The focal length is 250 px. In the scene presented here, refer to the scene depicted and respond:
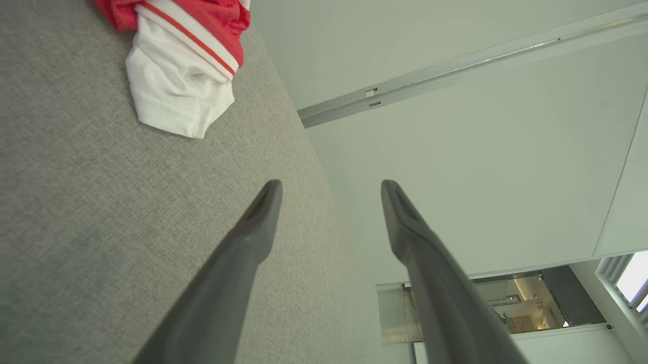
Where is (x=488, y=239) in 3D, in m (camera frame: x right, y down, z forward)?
(0.695, 0.280, 1.036)

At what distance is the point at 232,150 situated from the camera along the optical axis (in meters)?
0.23

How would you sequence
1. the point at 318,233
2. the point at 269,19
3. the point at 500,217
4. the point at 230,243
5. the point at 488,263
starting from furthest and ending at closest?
the point at 488,263 → the point at 500,217 → the point at 269,19 → the point at 318,233 → the point at 230,243

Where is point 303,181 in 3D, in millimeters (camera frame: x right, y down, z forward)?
(-30, 11, 365)

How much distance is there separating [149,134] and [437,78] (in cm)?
71.1

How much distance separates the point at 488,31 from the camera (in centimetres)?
59.1

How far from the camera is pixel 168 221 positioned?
0.16m

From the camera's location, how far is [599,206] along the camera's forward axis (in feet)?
2.84

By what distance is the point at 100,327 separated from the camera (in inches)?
4.62

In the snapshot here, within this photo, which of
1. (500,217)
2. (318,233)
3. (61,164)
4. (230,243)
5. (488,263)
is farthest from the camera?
(488,263)

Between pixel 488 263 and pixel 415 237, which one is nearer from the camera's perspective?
pixel 415 237

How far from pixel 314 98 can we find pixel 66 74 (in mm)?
658

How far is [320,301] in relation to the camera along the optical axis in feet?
1.07

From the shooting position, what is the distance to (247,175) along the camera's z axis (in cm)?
24.2

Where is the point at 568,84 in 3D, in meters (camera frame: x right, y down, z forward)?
(0.667, -0.245, 0.647)

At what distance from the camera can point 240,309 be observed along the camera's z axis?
6.7cm

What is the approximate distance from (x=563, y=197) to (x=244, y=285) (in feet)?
3.91

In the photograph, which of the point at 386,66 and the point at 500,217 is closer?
the point at 386,66

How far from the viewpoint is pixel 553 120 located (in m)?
0.71

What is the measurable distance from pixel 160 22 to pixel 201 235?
14.4 centimetres

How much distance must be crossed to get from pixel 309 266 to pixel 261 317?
0.342 ft

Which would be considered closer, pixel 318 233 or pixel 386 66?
pixel 318 233

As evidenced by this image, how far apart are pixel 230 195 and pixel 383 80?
23.93 inches
